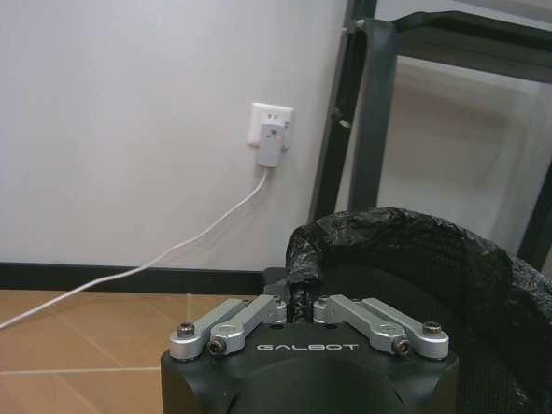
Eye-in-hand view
Work out which of the white wall socket at (257, 125) and pixel (271, 301) is closer to the camera. Reply in plain English.
=> Closer: pixel (271, 301)
Of the two, pixel (234, 263) and pixel (205, 7), which one is farther back? Reply in plain English.
=> Pixel (234, 263) is more distant.
How much more distant than pixel (210, 375) is pixel (419, 241)? Reply in plain English.
=> Pixel (419, 241) sits 14.7 cm further back.
For this image, determine the depth of pixel (490, 201). Reply in plain English.
=> Its depth is about 92.7 cm.
How far does the camera sit from pixel (394, 328)? Reply in plain English.
=> 14.6 cm or so.
distance from pixel (419, 241) to the white wall socket at (257, 125)? Reply in plain English.
=> About 52.6 cm, straight-line.
